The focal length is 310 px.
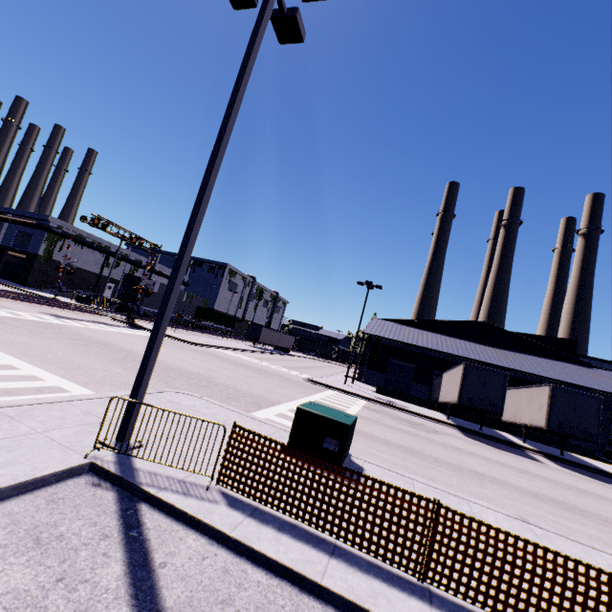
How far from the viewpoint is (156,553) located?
3.48 metres

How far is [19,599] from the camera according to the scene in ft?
8.56

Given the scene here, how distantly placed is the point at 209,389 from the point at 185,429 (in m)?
5.95

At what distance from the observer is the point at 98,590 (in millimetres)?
2869

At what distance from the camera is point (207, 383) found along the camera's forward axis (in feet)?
45.0

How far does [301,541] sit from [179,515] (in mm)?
1693

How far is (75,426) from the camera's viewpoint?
18.5 feet

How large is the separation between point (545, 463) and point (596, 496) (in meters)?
5.08

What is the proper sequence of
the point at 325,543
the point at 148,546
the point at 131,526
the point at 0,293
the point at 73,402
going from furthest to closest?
the point at 0,293 > the point at 73,402 > the point at 325,543 > the point at 131,526 > the point at 148,546

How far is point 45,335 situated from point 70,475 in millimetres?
13703

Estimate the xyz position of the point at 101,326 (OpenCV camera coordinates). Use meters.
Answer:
(-16.01, 1.61, 24.00)

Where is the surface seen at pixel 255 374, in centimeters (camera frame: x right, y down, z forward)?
(-345, 469, 2100)

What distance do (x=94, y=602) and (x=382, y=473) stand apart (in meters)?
6.39

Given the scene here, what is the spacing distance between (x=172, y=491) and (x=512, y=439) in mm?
25010

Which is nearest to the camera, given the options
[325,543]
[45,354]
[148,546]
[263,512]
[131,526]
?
[148,546]

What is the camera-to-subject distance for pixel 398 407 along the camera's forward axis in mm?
22594

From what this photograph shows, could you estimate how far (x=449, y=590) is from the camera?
13.1 ft

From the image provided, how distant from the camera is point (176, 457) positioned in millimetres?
5547

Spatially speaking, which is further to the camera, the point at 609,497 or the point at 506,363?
the point at 506,363

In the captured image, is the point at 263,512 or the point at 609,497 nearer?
the point at 263,512

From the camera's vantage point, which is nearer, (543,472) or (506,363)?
(543,472)

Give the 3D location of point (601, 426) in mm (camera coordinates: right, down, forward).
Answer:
(28759, 11754, 29734)

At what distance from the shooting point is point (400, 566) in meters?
4.09
